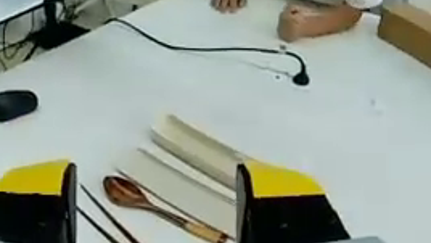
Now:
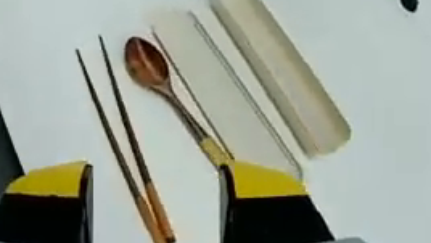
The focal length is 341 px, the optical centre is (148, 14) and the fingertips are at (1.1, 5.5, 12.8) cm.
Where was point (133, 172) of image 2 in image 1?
out of view
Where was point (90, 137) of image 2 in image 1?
out of view
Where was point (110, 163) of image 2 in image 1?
out of view
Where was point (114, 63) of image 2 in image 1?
[99, 198]
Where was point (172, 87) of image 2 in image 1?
[149, 200]
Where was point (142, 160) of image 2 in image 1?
out of view
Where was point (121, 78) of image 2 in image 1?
[108, 206]
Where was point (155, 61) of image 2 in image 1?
[129, 188]
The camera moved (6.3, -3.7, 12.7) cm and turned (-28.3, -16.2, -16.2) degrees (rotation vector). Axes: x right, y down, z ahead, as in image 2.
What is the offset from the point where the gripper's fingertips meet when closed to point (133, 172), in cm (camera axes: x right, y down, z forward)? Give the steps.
Match in image 1: out of view, so can't triangulate
Depth by eye ≈ 29.6 cm
Right of the camera ≈ -1.5 cm
Down from the camera ≈ 14.9 cm
From the fingertips = (right, down, depth) - fingertips = (-1.5, 14.9, 29.6) - (1.1, 5.5, 12.8) = (-2.6, 9.4, 16.8) cm
Is that point where the fingertips would close? no
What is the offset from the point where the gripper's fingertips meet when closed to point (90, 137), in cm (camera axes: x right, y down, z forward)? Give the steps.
Match in image 1: out of view, so can't triangulate
Depth by eye ≈ 31.5 cm
Right of the camera ≈ -5.7 cm
Down from the camera ≈ 12.1 cm
From the fingertips = (right, down, depth) - fingertips = (-5.7, 12.1, 31.5) - (1.1, 5.5, 12.8) = (-6.8, 6.6, 18.7) cm
Is that point where the fingertips would close? no
